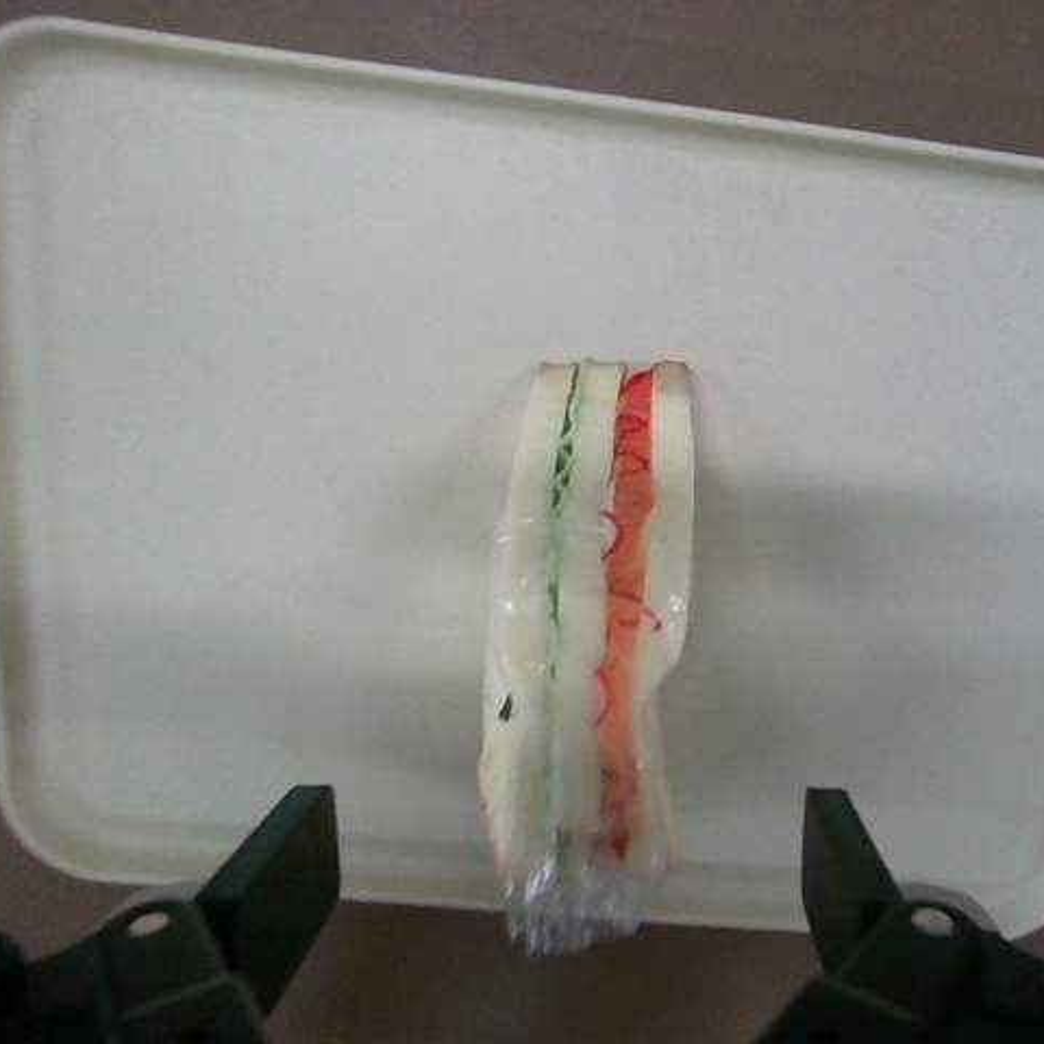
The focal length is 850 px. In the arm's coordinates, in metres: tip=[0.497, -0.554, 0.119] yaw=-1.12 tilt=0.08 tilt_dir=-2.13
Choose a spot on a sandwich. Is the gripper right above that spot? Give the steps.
Sandwich: at (590, 631)
Where the gripper would land: (580, 707)
Offset right in the picture ≈ 0.002 m
Offset up in the picture ≈ 0.017 m
Picture right, in the arm's axes = (cos(yaw), sin(yaw)) = (cos(-1.12), sin(-1.12)) = (0.436, -0.900)
Picture up, in the arm's axes = (-sin(yaw), cos(yaw)) = (0.900, 0.436)
Move = offset right · picture right + offset up · picture up = 0.002 · (0.436, -0.900) + 0.017 · (0.900, 0.436) = (0.016, 0.006) m
Goal = tip + move = (0.497, -0.554) + (0.016, 0.006) = (0.513, -0.548) m
Length of the move = √(0.016² + 0.006²) = 0.017 m
Lined up (within 0.02 m)? 0.017 < 0.02, so yes
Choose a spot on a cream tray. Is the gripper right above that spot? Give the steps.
Cream tray: at (218, 436)
Where the gripper would land: (580, 707)
Offset right in the picture ≈ -0.110 m
Offset up in the picture ≈ 0.059 m
Picture right, in the arm's axes = (cos(yaw), sin(yaw)) = (cos(-1.12), sin(-1.12)) = (0.436, -0.900)
Picture up, in the arm's axes = (-sin(yaw), cos(yaw)) = (0.900, 0.436)
Move = offset right · picture right + offset up · picture up = -0.110 · (0.436, -0.900) + 0.059 · (0.900, 0.436) = (0.005, 0.125) m
Goal = tip + move = (0.497, -0.554) + (0.005, 0.125) = (0.502, -0.429) m
Length of the move = √(0.005² + 0.125²) = 0.125 m
Lined up (within 0.02 m)? 0.125 ≥ 0.02, so no
